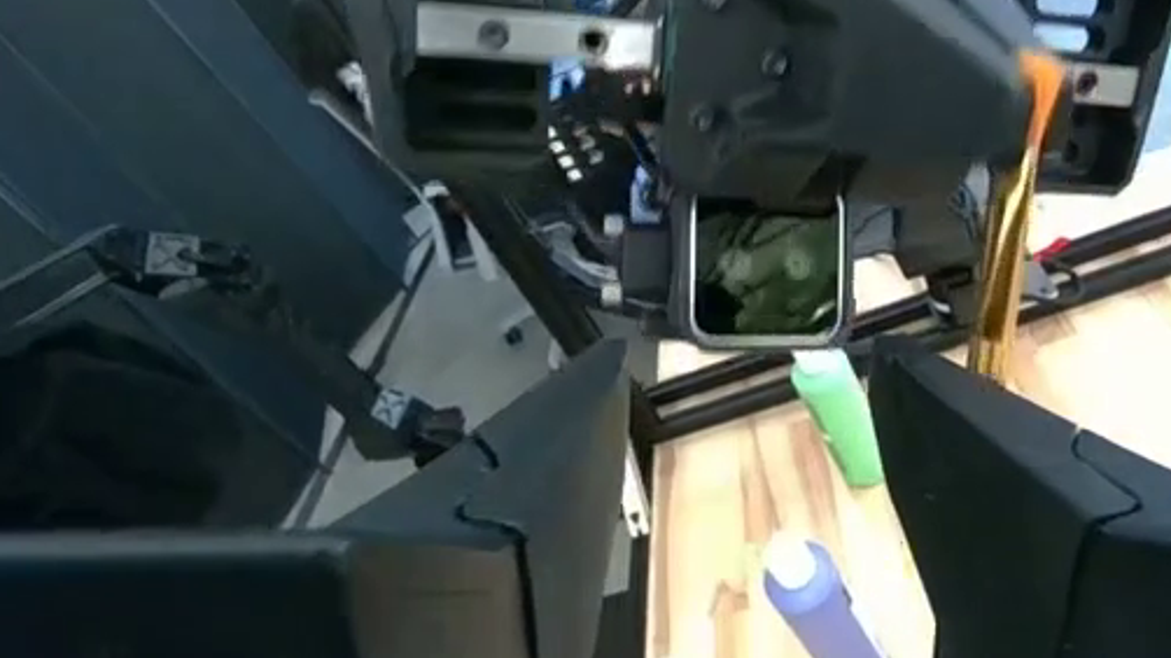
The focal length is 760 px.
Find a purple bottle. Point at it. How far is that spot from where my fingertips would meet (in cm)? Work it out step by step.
Where the fingertips would meet: pixel (767, 376), depth ≈ 10.9 cm
Purple bottle: pixel (808, 598), depth ≈ 47.3 cm
Ahead = object depth - fingertip depth = 47.3 - 10.9 = 36.4 cm
Right of the fingertips ≈ 6.1 cm
Down from the fingertips ≈ 20.2 cm
Distance = sqrt(ahead^2 + right^2 + down^2) = sqrt(36.4^2 + 6.1^2 + 20.2^2) = 42.1 cm
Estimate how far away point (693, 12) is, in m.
0.145
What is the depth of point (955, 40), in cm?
10.2
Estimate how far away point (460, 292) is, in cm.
338.1
